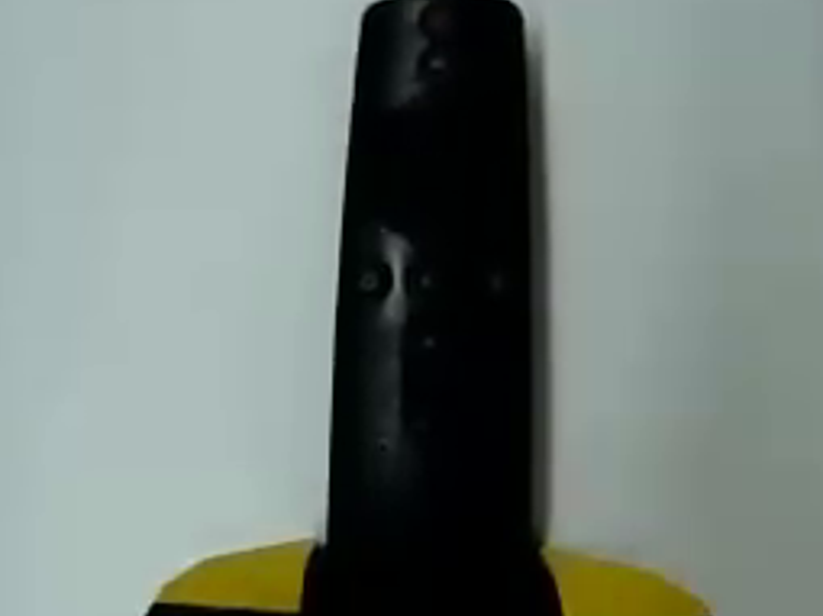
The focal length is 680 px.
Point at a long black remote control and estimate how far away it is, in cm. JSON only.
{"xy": [424, 575], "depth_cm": 9.9}
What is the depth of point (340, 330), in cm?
11.8
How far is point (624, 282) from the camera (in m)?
0.139
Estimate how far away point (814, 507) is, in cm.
12.0
